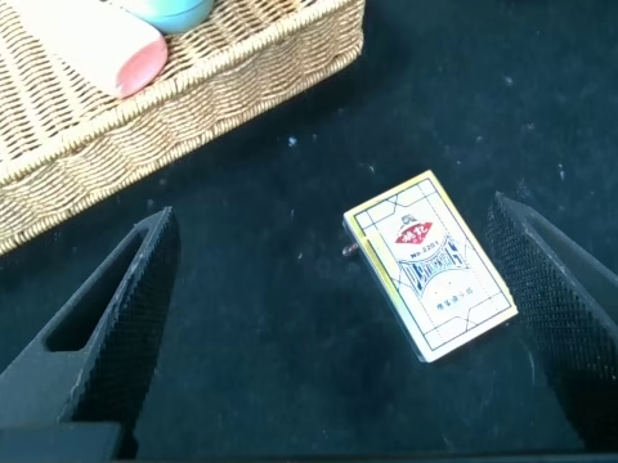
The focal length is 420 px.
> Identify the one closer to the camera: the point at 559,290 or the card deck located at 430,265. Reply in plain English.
Between the point at 559,290 and the card deck located at 430,265, the one closer to the camera is the point at 559,290.
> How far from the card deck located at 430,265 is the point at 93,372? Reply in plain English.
The estimated distance from the card deck located at 430,265 to the point at 93,372 is 204 mm.
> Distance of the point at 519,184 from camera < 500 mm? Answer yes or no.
Yes.
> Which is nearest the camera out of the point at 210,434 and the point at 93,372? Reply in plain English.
In the depth comparison of the point at 210,434 and the point at 93,372, the closer one is the point at 93,372.
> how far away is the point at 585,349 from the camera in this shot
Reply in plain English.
The camera depth at the point at 585,349 is 81 mm.
